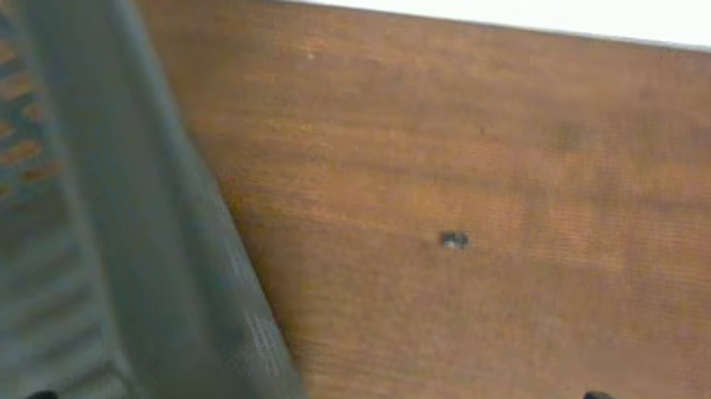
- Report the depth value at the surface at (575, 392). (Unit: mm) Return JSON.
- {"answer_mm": 324}
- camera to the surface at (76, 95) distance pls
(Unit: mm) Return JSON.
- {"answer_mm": 86}
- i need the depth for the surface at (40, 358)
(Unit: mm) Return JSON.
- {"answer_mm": 330}
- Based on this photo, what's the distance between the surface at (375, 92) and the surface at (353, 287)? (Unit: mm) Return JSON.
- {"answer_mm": 126}
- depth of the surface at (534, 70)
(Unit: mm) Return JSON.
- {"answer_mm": 372}
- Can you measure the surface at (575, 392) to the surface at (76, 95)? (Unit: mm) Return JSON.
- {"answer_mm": 314}
